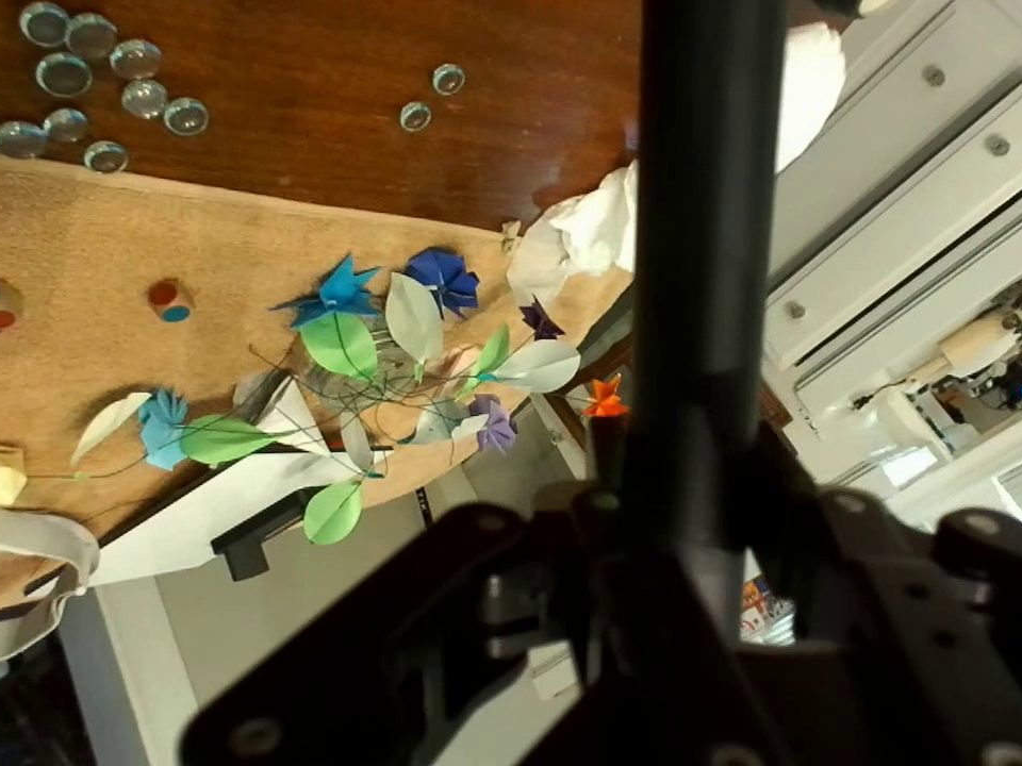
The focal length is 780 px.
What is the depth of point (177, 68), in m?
0.36
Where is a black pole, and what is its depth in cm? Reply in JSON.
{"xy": [712, 38], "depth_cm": 11.9}
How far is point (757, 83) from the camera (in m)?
0.12
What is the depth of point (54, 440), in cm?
54.2
